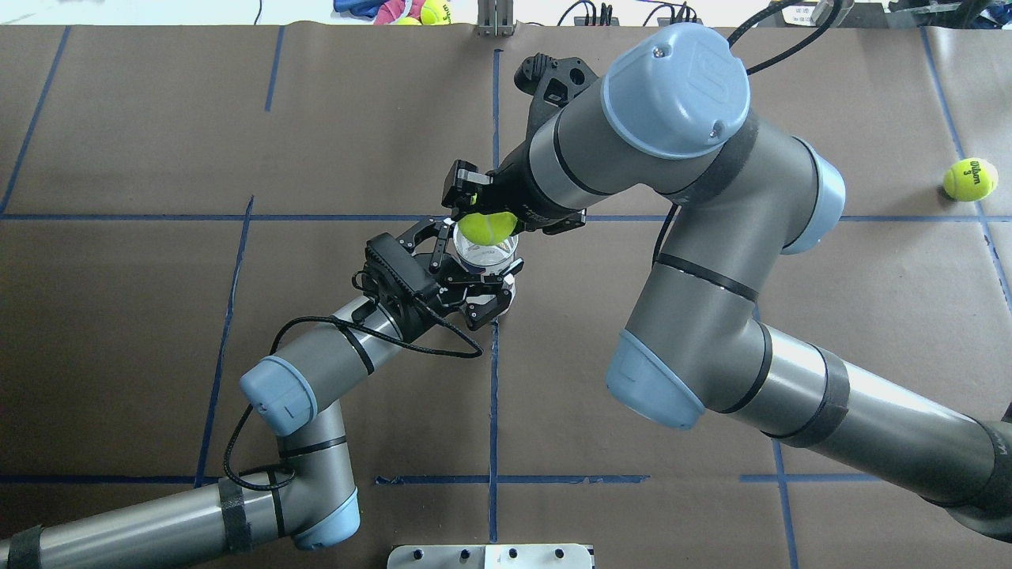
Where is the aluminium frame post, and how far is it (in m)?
(495, 17), 0.992 m
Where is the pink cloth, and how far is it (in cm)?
(390, 12), 116.3 cm
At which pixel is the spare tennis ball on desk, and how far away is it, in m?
(433, 12), 1.114 m
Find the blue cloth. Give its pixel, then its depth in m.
(370, 9), 1.167 m
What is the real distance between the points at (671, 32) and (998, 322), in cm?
87.0
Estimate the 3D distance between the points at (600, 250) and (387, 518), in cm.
50.1
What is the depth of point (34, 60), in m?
0.99
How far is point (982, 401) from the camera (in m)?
0.80
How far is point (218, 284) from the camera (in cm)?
85.3
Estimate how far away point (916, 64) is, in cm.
102.1
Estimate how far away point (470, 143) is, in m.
0.94
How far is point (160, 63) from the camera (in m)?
1.00
